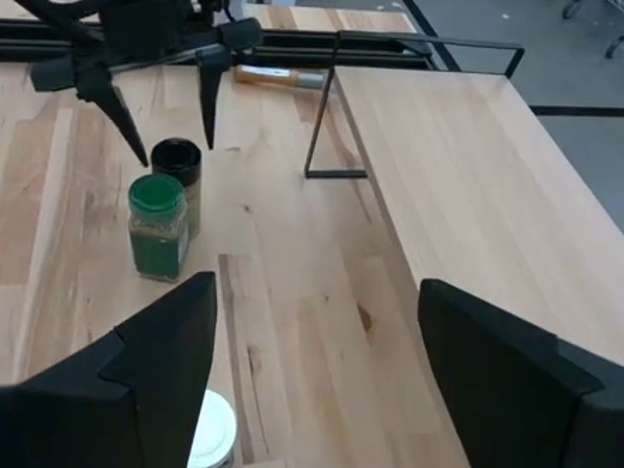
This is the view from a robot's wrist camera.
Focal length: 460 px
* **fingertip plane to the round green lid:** 26.1 cm
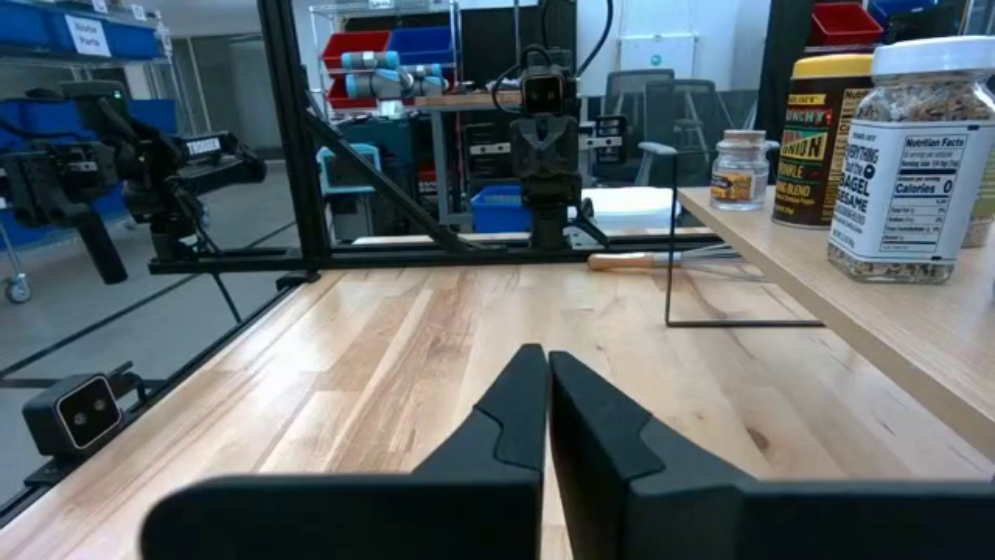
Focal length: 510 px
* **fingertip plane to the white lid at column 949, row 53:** 13.0 cm
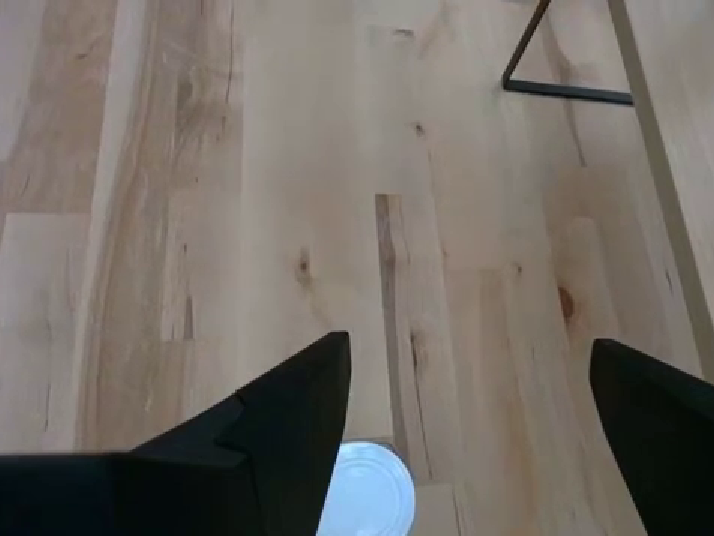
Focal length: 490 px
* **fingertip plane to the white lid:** 4.8 cm
